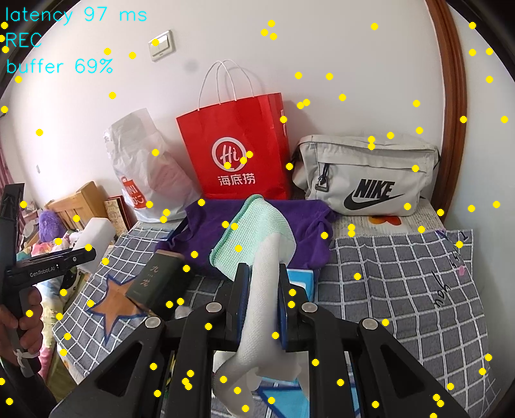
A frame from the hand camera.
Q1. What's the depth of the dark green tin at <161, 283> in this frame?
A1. 291 mm.

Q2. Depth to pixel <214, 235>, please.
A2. 458 mm.

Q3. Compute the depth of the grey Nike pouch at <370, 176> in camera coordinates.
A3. 366 mm.

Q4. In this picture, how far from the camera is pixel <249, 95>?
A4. 444 mm.

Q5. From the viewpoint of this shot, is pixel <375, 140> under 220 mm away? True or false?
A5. False.

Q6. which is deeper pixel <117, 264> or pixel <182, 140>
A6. Pixel <182, 140>.

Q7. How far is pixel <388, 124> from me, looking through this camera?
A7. 405 mm.

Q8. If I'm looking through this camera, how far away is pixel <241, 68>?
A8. 401 mm.

